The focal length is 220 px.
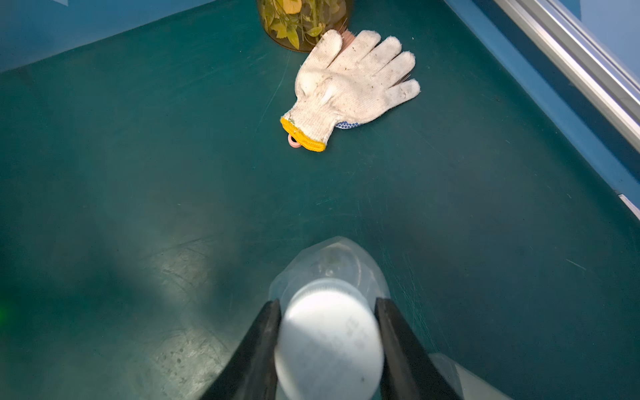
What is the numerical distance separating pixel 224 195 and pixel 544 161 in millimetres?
444

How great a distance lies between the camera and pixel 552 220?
297mm

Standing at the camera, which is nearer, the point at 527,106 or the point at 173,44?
the point at 173,44

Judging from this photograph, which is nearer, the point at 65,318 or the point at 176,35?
the point at 65,318

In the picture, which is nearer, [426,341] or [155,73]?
[426,341]

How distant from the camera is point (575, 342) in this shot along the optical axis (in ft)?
0.840

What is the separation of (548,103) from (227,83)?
0.490 m

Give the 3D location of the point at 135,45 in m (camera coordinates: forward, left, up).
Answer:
(0.320, 0.266, 0.189)

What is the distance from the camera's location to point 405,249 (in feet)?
0.885

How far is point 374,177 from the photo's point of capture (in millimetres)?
293

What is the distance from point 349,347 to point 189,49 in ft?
1.308

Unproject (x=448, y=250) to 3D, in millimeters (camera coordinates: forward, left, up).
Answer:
(273, -156, -71)

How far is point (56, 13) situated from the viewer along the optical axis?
0.287 m

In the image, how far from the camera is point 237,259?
251 mm

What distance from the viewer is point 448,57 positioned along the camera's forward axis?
365mm

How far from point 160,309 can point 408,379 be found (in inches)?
10.40

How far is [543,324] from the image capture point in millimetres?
259

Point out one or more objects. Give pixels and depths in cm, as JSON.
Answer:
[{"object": "green mat", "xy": [139, 174], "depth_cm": 26.9}, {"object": "white work glove", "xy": [349, 90], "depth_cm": 29.7}, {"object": "white screw cap", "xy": [329, 342], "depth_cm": 7.8}]
